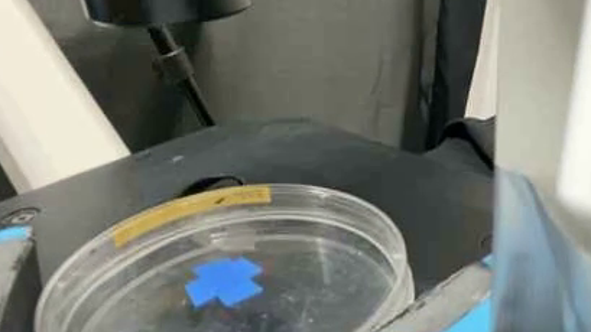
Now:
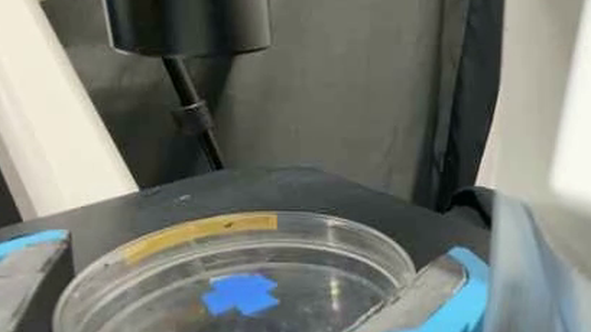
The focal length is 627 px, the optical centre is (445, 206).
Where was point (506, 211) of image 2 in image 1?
[507, 183]
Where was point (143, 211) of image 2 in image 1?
[137, 177]
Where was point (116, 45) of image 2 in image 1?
[92, 16]
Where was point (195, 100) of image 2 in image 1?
[173, 48]
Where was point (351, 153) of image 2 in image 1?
[338, 90]
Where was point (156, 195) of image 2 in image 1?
[147, 158]
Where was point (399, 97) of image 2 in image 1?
[382, 28]
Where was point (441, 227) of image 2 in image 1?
[437, 175]
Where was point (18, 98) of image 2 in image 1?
out of view
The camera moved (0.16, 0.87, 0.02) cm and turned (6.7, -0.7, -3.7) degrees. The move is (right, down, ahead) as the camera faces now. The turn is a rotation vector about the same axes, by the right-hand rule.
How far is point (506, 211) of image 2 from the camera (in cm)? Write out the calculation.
Match in image 1: (507, 183)
Lens distortion: small
Without the rotation = (507, 183) rotated by (-6.7, 0.7, 3.7) degrees = (514, 261)
Disparity in y = 261 − 211 = 50 px
Pixels from centre = 261 − 206 = 55 px
Depth = (focal length × move down − pixels from centre × move ahead) / disparity = (627 × 0.87 − 55 × 0.02) / 50 = (545.49 − 1.1) / 50 = 544.39 / 50 = 10.9 cm
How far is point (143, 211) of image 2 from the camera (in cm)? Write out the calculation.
Match in image 1: (137, 177)
Lens distortion: small
Without the rotation = (137, 177) rotated by (-6.7, 0.7, 3.7) degrees = (147, 231)
Disparity in y = 231 − 211 = 20 px
Pixels from centre = 231 − 206 = 25 px
Depth = (focal length × move down − pixels from centre × move ahead) / disparity = (627 × 0.87 − 25 × 0.02) / 20 = (545.49 − 0.5) / 20 = 544.99 / 20 = 27.2 cm
